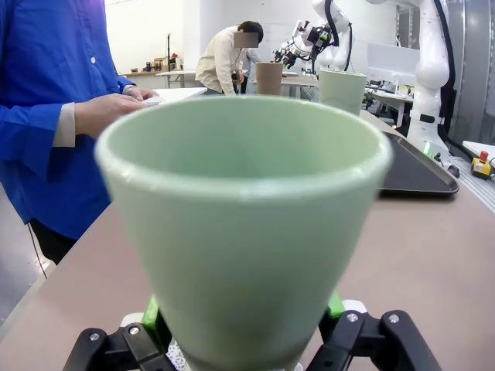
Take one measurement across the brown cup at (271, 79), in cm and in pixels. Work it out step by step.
Actual size ≈ 7.5 cm
Endpoints: (256, 79), (281, 79)
Size in the image = 281 - 256 = 25 px
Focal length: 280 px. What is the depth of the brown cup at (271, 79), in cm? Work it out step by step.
Depth = focal length * actual size / size in the image = 280 * 7.5 / 25 = 84.0 cm
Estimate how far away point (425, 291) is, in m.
0.205
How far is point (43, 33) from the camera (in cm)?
34.5
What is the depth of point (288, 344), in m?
0.083
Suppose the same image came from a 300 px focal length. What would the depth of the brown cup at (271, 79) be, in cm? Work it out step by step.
Depth = focal length * actual size / size in the image = 300 * 7.5 / 25 = 90.0 cm
